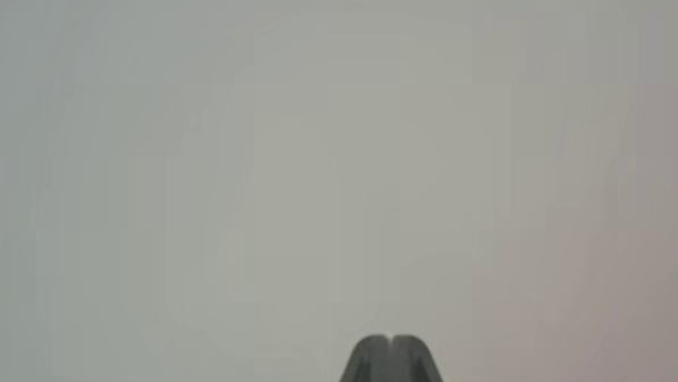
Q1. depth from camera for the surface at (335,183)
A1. around 23 centimetres

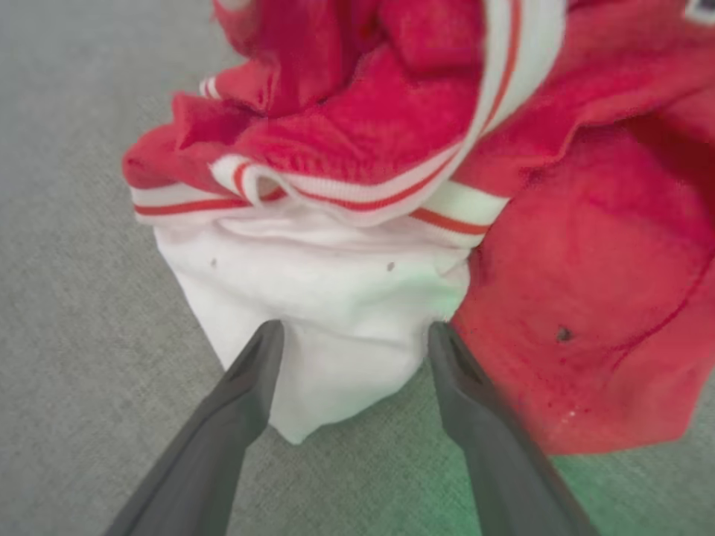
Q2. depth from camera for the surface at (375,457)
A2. around 11 centimetres

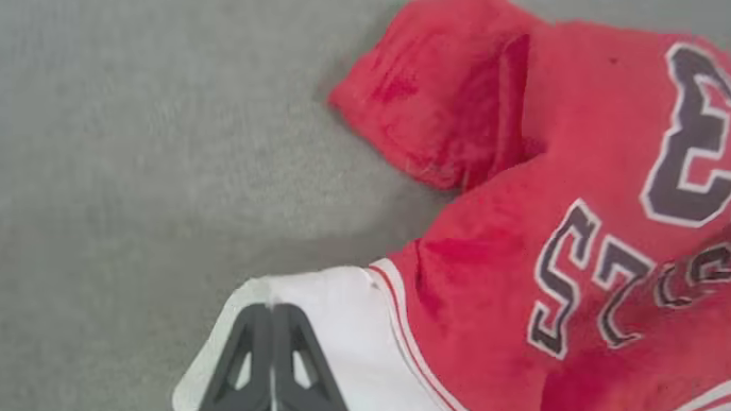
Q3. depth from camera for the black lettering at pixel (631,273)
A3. around 25 centimetres

